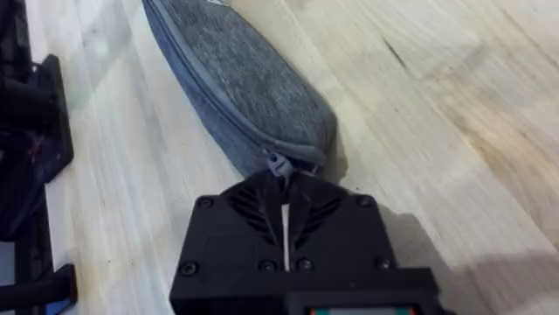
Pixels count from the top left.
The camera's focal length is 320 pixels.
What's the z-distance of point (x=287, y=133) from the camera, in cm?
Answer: As far as I can tell, point (x=287, y=133) is 21.6 centimeters from the camera.
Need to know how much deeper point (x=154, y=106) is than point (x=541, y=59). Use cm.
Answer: Depth-wise, point (x=154, y=106) exceeds point (x=541, y=59) by 17.0 centimeters.
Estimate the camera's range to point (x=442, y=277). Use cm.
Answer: The camera sees point (x=442, y=277) at a depth of 19.3 centimeters.
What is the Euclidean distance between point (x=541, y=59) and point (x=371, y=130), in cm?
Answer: The distance from point (x=541, y=59) to point (x=371, y=130) is 10.7 centimeters.
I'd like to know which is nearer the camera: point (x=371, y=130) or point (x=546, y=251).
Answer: Between point (x=546, y=251) and point (x=371, y=130), the nearer to the camera turns out to be point (x=546, y=251).
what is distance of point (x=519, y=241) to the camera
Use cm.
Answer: The camera sees point (x=519, y=241) at a depth of 17.8 centimeters.
